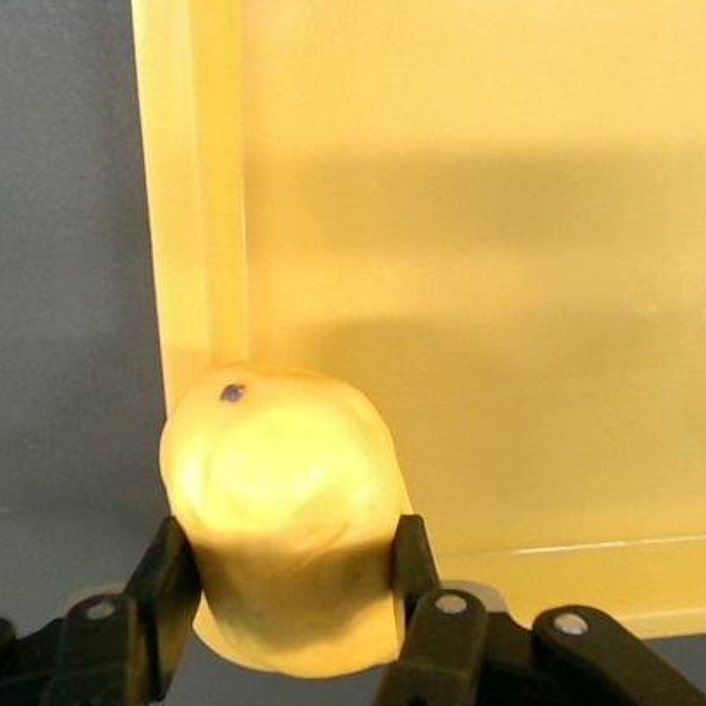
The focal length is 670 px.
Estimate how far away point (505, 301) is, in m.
0.228
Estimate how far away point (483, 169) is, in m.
0.208
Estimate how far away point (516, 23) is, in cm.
19.0
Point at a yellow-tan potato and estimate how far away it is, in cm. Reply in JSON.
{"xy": [282, 511], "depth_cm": 13.7}
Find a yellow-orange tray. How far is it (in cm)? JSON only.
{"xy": [555, 219], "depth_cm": 21.7}
